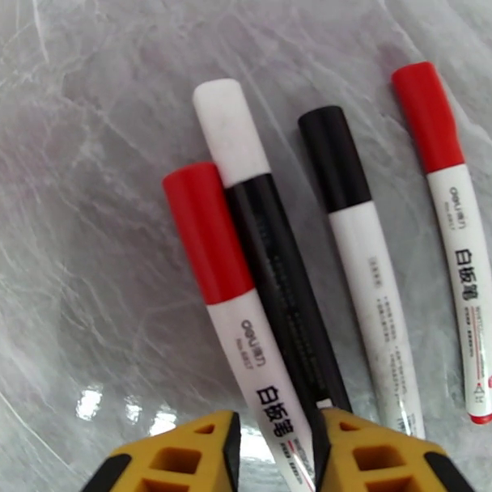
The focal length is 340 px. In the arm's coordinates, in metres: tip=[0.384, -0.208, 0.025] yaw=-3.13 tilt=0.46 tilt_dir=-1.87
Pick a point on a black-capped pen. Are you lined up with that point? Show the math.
Black-capped pen: pixel (372, 300)
Going straight down, the gripper lands at: (286, 415)
Offset right in the picture ≈ 0.025 m
Offset up in the picture ≈ 0.035 m
Picture right, in the arm's axes = (cos(yaw), sin(yaw)) = (cos(-3.13), sin(-3.13)) = (-1.000, -0.012)
Picture up, in the arm's axes = (-sin(yaw), cos(yaw)) = (0.012, -1.000)
Move = offset right · picture right + offset up · picture up = 0.025 · (-1.000, -0.012) + 0.035 · (0.012, -1.000) = (-0.025, -0.035) m
Target = tip + move = (0.384, -0.208) + (-0.025, -0.035) = (0.359, -0.243) m
Distance to move = √((-0.025)² + (-0.035)²) = 0.043 m
Lined up (within 0.02 m)? 0.043 ≥ 0.02, so no
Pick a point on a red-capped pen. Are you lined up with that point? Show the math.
Red-capped pen: pixel (243, 339)
Going straight down, the gripper lands at: (286, 415)
Offset right in the picture ≈ -0.013 m
Offset up in the picture ≈ 0.025 m
Picture right, in the arm's axes = (cos(yaw), sin(yaw)) = (cos(-3.13), sin(-3.13)) = (-1.000, -0.012)
Picture up, in the arm's axes = (-sin(yaw), cos(yaw)) = (0.012, -1.000)
Move = offset right · picture right + offset up · picture up = -0.013 · (-1.000, -0.012) + 0.025 · (0.012, -1.000) = (0.013, -0.025) m
Target = tip + move = (0.384, -0.208) + (0.013, -0.025) = (0.397, -0.233) m
Distance to move = √(0.013² + (-0.025)²) = 0.028 m
Lined up (within 0.02 m)? 0.028 ≥ 0.02, so no
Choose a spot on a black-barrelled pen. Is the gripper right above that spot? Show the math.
Black-barrelled pen: pixel (284, 283)
Going straight down, the gripper lands at: (286, 415)
Offset right in the picture ≈ -0.001 m
Offset up in the picture ≈ 0.040 m
Picture right, in the arm's axes = (cos(yaw), sin(yaw)) = (cos(-3.13), sin(-3.13)) = (-1.000, -0.012)
Picture up, in the arm's axes = (-sin(yaw), cos(yaw)) = (0.012, -1.000)
Move = offset right · picture right + offset up · picture up = -0.001 · (-1.000, -0.012) + 0.040 · (0.012, -1.000) = (0.001, -0.040) m
Target = tip + move = (0.384, -0.208) + (0.001, -0.040) = (0.385, -0.248) m
Distance to move = √(0.001² + (-0.040)²) = 0.040 m
Lined up (within 0.02 m)? 0.040 ≥ 0.02, so no
